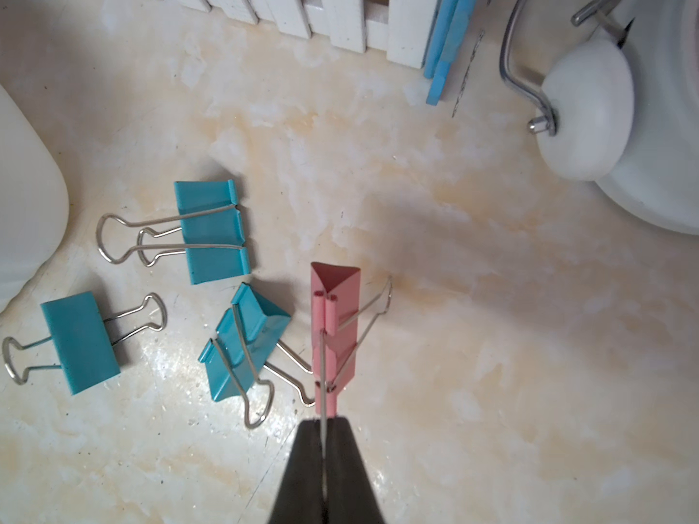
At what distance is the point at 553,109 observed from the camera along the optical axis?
0.465 ft

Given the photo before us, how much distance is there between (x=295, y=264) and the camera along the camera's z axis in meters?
0.180

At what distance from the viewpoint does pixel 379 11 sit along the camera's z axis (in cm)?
15.0

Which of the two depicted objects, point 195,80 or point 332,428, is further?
point 195,80

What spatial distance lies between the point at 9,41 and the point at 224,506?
0.308 metres

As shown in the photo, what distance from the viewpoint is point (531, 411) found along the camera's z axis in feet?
0.566

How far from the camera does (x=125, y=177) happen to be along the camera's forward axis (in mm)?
187

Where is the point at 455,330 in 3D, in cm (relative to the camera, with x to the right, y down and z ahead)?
(5.4, 3.3, 17.4)

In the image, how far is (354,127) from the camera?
17.6cm

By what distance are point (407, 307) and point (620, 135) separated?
0.105 meters

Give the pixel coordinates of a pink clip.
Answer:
[332, 320]

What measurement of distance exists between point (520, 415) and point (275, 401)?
5.05 inches

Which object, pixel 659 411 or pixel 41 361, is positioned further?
pixel 41 361

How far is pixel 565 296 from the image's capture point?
0.170 meters

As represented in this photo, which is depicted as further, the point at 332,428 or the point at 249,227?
the point at 249,227

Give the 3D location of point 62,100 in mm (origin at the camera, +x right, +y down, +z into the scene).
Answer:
(-183, -96, 189)

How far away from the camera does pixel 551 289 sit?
0.559 ft

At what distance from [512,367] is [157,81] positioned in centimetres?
24.8
